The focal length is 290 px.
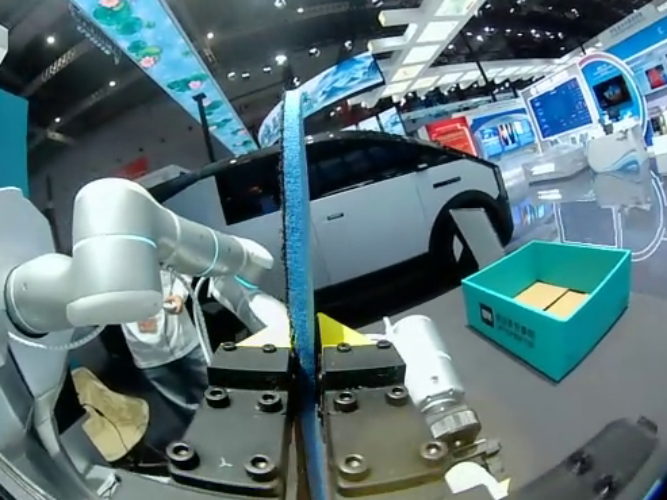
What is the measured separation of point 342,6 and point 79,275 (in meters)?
6.55

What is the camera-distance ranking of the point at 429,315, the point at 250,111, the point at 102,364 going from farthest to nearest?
1. the point at 250,111
2. the point at 102,364
3. the point at 429,315

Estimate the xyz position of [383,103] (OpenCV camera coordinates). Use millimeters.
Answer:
(1362, -3719, 6614)

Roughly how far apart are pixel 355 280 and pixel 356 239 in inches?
15.48

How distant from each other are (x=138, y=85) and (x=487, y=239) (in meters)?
6.99

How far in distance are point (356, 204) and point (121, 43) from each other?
5.37 metres

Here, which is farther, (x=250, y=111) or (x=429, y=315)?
(x=250, y=111)

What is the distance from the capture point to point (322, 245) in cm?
266.9

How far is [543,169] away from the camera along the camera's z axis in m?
5.23

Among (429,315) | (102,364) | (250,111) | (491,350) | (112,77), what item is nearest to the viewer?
(491,350)

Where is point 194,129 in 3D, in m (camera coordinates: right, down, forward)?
(-3.105, -2.662, 5.452)

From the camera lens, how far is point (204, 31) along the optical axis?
13.297 ft

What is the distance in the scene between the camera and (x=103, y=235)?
10.27 inches

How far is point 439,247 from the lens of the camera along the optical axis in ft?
9.01

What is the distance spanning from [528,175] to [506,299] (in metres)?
6.76

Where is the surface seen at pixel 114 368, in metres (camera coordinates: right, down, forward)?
(-2.207, 1.342, 2.162)

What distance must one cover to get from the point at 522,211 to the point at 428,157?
137.11 inches

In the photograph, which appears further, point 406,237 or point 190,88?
point 190,88

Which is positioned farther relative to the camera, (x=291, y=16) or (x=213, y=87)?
(x=213, y=87)

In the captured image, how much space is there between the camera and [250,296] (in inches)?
24.10

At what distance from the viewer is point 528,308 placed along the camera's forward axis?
442mm

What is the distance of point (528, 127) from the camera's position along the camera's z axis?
5.79m

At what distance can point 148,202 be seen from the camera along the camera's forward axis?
0.33 metres
